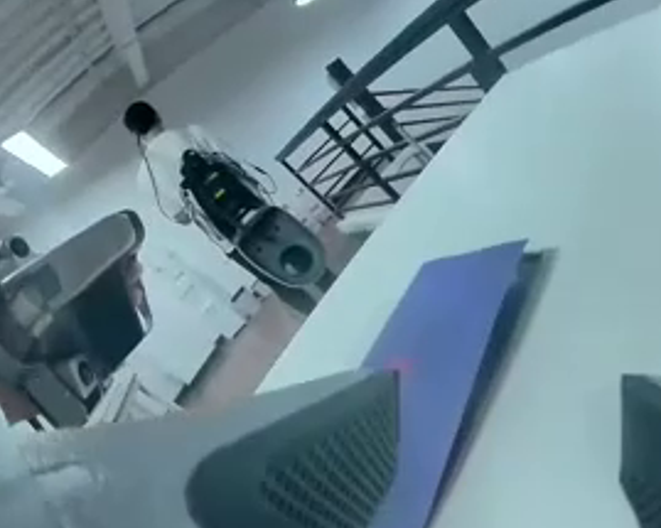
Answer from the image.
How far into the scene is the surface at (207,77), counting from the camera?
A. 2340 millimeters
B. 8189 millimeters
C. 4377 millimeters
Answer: C
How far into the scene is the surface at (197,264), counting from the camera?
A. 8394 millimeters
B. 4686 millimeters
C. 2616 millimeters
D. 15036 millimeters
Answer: B
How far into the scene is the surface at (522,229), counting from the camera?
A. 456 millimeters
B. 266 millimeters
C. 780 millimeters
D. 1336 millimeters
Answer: B
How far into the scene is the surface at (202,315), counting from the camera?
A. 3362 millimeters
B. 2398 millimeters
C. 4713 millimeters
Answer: C
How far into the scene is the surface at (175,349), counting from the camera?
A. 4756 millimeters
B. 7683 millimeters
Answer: A
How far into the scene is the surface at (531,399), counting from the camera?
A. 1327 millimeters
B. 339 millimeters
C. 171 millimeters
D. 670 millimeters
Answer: C
